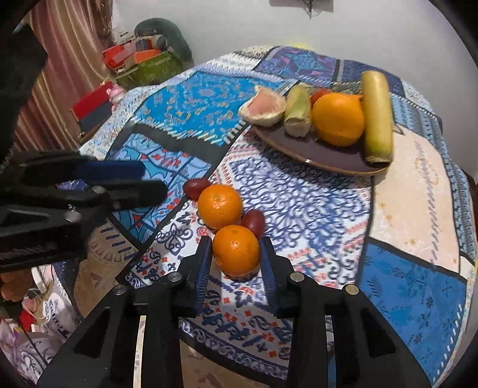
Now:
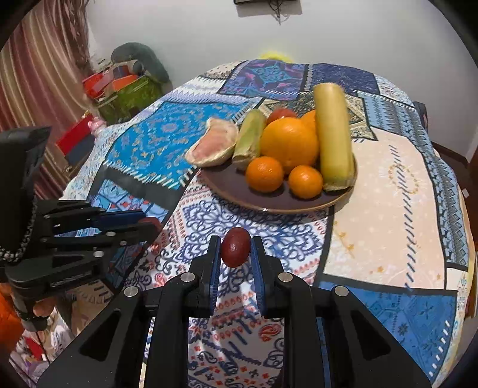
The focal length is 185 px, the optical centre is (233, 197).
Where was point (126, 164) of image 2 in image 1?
[159, 120]
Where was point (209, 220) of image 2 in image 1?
[260, 175]
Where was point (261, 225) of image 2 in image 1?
[313, 185]
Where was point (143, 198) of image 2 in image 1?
[180, 151]
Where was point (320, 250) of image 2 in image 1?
[367, 214]
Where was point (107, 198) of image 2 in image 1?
[136, 150]
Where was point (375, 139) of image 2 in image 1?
[402, 133]
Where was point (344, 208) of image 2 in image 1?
[382, 183]
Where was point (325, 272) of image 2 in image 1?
[370, 235]
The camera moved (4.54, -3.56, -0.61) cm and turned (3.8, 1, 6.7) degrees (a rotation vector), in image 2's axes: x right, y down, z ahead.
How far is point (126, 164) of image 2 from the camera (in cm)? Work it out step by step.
In image 1: (159, 120)
Lens distortion: too large to triangulate
Depth ≈ 28.3 cm
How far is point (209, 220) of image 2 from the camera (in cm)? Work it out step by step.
In image 1: (260, 175)
Lens distortion: small
With the camera's turn undone = (260, 175) rotated by (-3.8, -1, -6.7) degrees = (255, 185)
Disparity in x = 255 - 209 = 46 px
Pixels from centre = 255 - 233 = 22 px
Depth = (focal length · move right - pixels from centre · move ahead) / disparity = (185 · 4.54 - 22 · (-0.61)) / 46 = (839.9 - (-13.42)) / 46 = 853.32 / 46 = 18.6 cm
